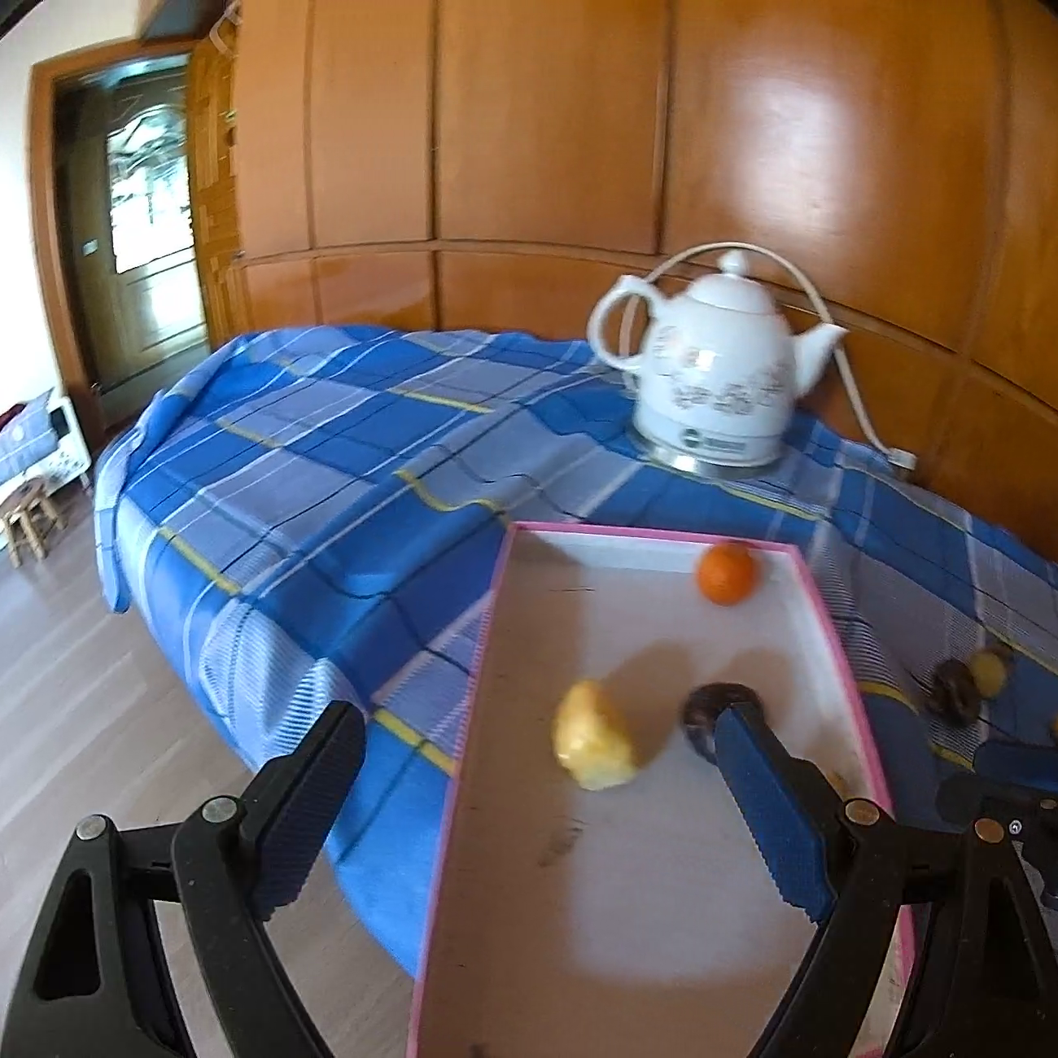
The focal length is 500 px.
Q: Is more or less of the kettle seen at (721,369) found on the photo's right half than on its left half?
a: less b: more
A: b
Q: Tearing strips off a print of this image starting at its top, which of the yellow chunk seen at (590,736) or the kettle seen at (721,369) is torn away first?
a: the yellow chunk b: the kettle
A: b
